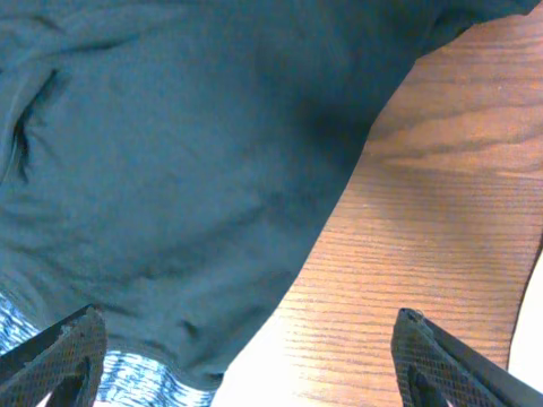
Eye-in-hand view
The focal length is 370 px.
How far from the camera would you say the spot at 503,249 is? Approximately 0.255 m.
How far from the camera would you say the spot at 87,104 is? Approximately 0.248 m.
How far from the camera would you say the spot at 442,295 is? Approximately 0.251 m.
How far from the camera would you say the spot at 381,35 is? Approximately 0.258 m.
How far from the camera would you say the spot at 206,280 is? Approximately 0.246 m.
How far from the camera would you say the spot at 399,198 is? Approximately 0.254 m.
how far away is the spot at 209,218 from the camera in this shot Approximately 0.248 m.
